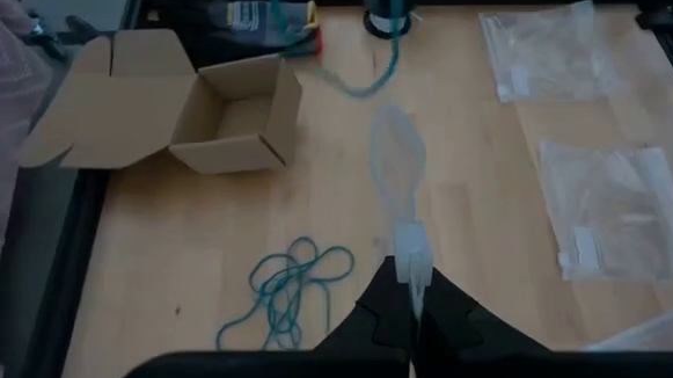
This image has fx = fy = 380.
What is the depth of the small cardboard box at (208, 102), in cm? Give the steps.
Real size ≈ 25.1 cm
Edge pixels: (55, 97), (298, 105)
Size in pixels = √((298 - 55)² + (105 - 97)²) = 243 px
Distance = focal length · real size / size in pixels = 380 · 25.1 / 243 = 39.3 cm
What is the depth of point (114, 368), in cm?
32.0
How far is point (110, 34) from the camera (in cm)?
41.6
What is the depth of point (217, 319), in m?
0.34
